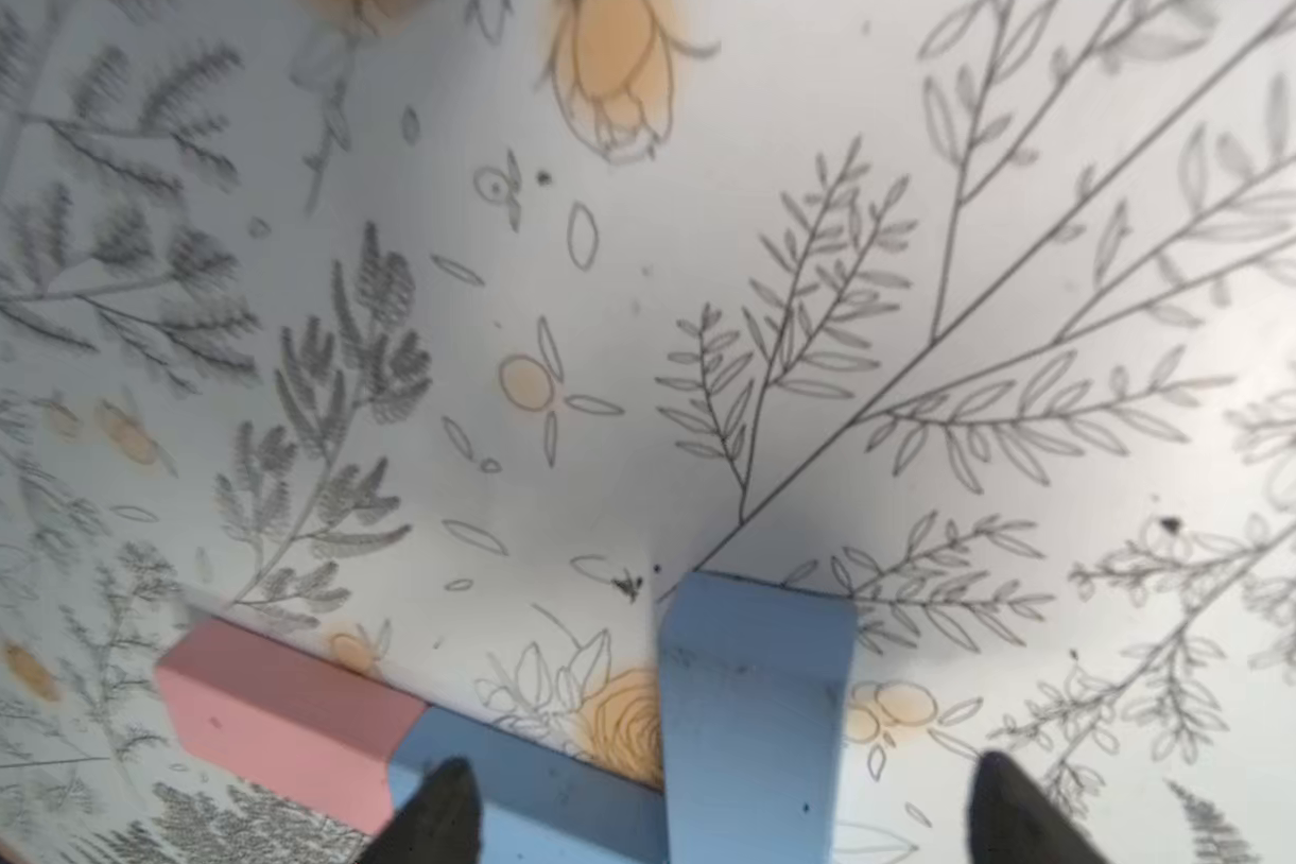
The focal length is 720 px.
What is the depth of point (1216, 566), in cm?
9.1
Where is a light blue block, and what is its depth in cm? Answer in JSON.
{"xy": [572, 825], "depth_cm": 14.0}
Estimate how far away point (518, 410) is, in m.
0.114
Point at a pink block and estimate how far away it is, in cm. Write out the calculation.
Location: (296, 723)
Edge pixels: (256, 783), (310, 655)
Size in pixels = √((310 − 256)² + (783 − 655)²) = 139 px
Physical size ≈ 3.1 cm
Distance from the camera = focal length × physical size / size in pixels = 720 × 3.1 / 139 = 16.1 cm
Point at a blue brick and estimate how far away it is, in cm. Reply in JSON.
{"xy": [756, 643], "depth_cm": 10.4}
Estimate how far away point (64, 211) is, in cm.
12.5
